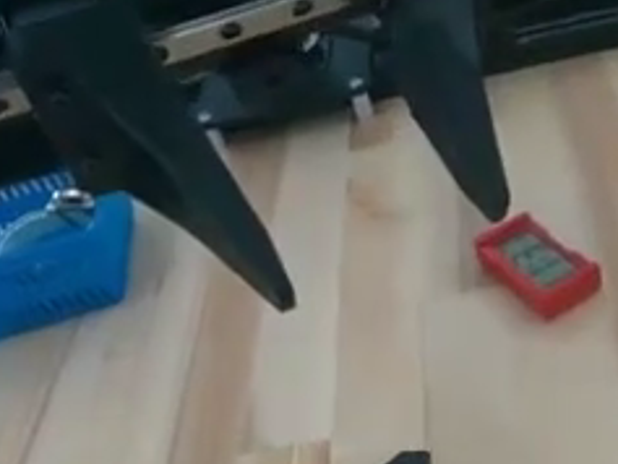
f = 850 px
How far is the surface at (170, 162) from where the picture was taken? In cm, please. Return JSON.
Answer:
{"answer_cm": 20.1}
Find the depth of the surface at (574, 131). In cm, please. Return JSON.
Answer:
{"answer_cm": 50.6}
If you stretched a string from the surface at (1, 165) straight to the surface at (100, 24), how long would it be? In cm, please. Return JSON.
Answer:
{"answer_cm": 5.9}
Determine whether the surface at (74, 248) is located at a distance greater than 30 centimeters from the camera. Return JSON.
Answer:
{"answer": true}
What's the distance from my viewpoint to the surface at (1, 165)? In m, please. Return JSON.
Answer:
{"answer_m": 0.242}
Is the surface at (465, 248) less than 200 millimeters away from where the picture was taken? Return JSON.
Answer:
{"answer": false}
